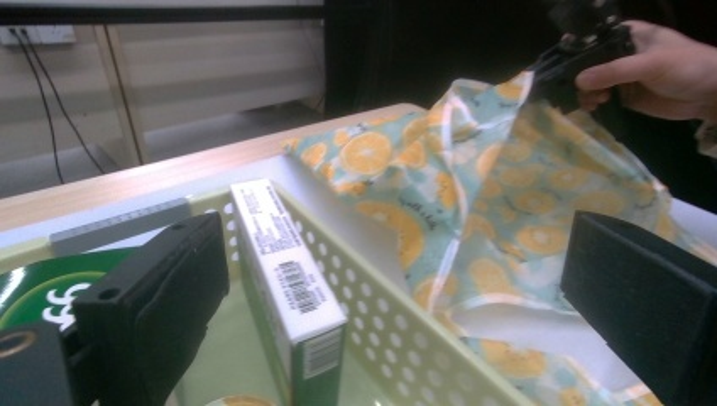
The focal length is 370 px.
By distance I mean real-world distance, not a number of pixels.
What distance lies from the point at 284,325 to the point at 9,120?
146.8 cm

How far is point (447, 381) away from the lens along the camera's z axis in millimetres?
191

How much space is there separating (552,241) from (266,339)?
288 mm

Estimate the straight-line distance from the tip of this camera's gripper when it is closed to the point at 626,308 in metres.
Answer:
0.061

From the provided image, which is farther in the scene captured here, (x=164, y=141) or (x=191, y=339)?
(x=164, y=141)

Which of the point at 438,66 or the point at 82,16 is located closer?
the point at 82,16

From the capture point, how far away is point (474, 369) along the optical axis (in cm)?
17.5

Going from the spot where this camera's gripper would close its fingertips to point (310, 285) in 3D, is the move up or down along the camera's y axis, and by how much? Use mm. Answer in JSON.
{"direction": "down", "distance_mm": 35}

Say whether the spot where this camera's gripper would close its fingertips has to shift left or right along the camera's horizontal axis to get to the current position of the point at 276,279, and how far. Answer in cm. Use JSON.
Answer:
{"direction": "left", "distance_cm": 5.3}

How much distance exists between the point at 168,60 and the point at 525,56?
4.039 feet

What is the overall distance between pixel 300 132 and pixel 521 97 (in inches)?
14.60

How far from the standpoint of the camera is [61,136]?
124.8 cm

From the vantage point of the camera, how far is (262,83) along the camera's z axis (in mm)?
1678

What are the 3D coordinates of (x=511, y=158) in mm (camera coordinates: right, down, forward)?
(156, -46, 375)

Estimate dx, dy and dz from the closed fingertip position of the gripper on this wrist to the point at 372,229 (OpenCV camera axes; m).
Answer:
(0.005, 0.019, 0.270)

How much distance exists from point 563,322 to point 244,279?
268mm

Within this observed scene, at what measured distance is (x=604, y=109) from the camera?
35.7cm

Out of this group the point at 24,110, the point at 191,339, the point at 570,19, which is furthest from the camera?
the point at 24,110

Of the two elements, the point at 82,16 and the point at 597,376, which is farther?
the point at 82,16

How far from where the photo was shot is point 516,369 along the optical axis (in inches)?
10.54

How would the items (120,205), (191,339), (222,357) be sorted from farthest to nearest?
(120,205), (222,357), (191,339)

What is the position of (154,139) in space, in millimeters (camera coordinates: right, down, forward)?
(-954, -298, 1707)

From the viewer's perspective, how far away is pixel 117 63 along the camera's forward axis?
126.6 cm

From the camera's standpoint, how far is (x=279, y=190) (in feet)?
0.934

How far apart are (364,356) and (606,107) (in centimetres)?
32.6

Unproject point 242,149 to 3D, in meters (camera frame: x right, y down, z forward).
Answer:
(-0.173, -0.080, 0.546)

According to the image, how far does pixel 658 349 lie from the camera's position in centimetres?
6.8
